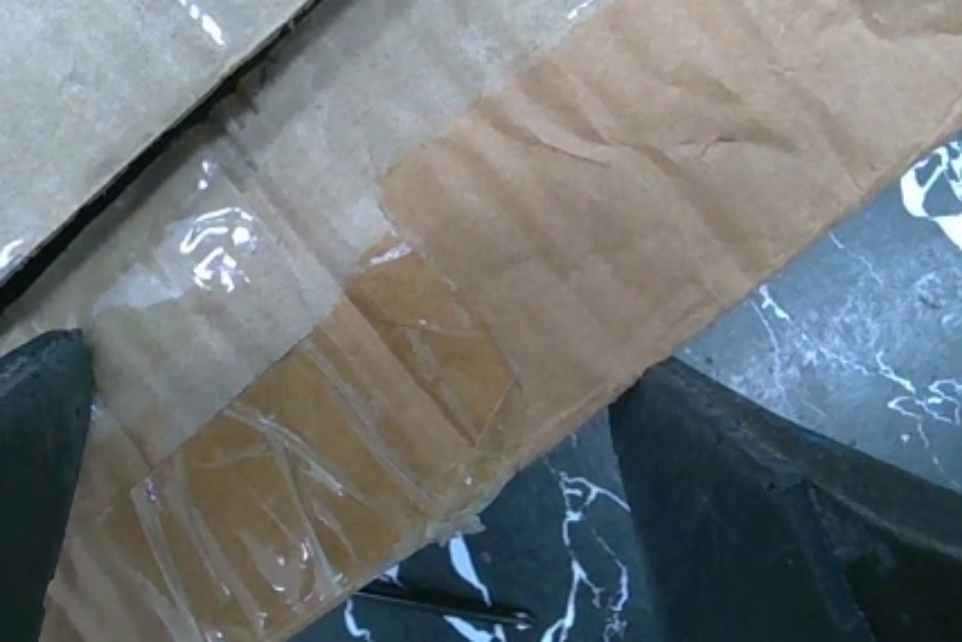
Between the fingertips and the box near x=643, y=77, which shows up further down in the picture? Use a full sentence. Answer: The fingertips are further down in the picture.
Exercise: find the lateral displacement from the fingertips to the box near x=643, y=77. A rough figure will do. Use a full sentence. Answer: The arm's lateral step to align the jaws with the box near x=643, y=77 is 35 millimetres to the right.
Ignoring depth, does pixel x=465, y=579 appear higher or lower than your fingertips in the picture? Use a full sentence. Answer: Pixel x=465, y=579 is lower in the picture.
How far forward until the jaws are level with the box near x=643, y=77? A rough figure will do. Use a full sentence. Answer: In the pointing direction, the distance still to close between the jaws and the box near x=643, y=77 is 5 millimetres.
